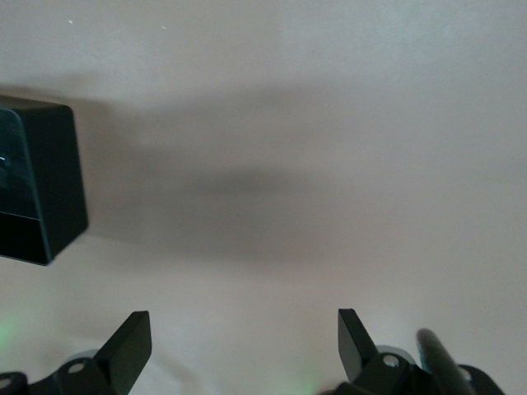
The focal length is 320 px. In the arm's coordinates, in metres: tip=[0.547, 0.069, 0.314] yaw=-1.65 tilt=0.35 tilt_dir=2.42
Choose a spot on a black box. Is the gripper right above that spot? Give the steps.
Black box: at (43, 205)
Spot straight below the gripper: (304, 153)
Error right in the picture ≈ -0.360 m
Error up in the picture ≈ -0.062 m
Picture right, in the arm's axes = (cos(yaw), sin(yaw)) = (cos(-1.65), sin(-1.65)) = (-0.079, -0.997)
Picture up, in the arm's axes = (-sin(yaw), cos(yaw)) = (0.997, -0.079)
Move = error right · picture right + error up · picture up = -0.360 · (-0.079, -0.997) + (-0.062) · (0.997, -0.079) = (-0.033, 0.364) m
Goal = tip + move = (0.547, 0.069) + (-0.033, 0.364) = (0.514, 0.433) m
Distance to move = √((-0.033)² + 0.364²) = 0.365 m
Lined up (within 0.02 m)? 0.365 ≥ 0.02, so no
